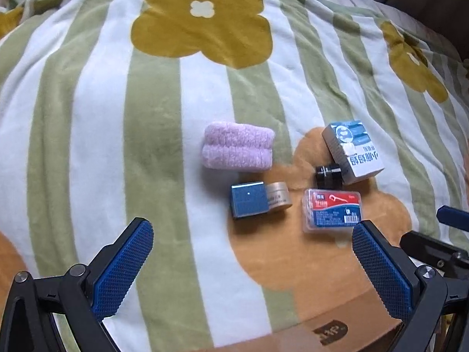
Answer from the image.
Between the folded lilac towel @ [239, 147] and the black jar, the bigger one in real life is the folded lilac towel.
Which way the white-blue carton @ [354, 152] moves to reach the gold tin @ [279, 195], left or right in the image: left.
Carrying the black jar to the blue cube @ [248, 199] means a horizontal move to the left in the frame.
